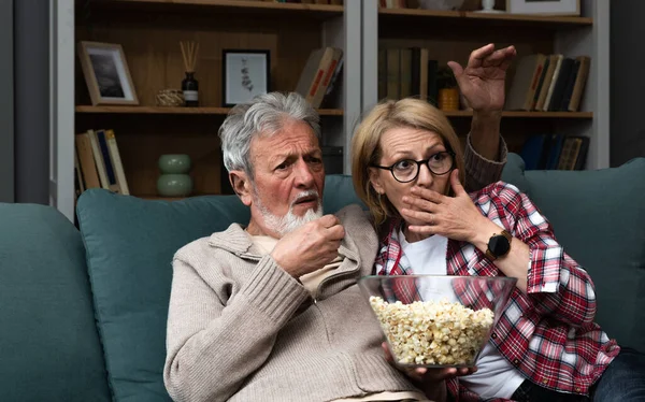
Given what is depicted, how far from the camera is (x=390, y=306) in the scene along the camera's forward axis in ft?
4.40

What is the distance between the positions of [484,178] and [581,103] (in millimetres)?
2178

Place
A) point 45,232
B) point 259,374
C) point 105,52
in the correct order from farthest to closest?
point 105,52 → point 45,232 → point 259,374

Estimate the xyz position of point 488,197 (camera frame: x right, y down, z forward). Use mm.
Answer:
(341, -8, 1732)

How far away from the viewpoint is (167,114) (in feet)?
11.7

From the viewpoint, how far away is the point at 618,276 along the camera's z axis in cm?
202

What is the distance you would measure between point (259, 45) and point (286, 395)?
7.87ft

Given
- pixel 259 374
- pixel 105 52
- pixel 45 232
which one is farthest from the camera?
pixel 105 52

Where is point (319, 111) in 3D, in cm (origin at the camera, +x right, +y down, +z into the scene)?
(-1, -36, 337)

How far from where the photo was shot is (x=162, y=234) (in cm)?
184

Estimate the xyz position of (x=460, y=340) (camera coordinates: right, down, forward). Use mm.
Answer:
(213, 214, 1301)

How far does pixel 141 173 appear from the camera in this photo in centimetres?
356

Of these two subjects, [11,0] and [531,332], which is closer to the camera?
[531,332]

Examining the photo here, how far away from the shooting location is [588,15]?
147 inches

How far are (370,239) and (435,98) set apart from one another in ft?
6.34

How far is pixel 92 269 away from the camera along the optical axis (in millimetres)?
1769

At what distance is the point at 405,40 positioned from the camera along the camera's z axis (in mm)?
3836

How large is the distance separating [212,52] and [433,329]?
253cm

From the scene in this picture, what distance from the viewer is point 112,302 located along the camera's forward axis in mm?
1732

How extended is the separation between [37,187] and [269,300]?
221 centimetres

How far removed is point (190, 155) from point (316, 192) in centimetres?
190

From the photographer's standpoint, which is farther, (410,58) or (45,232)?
(410,58)
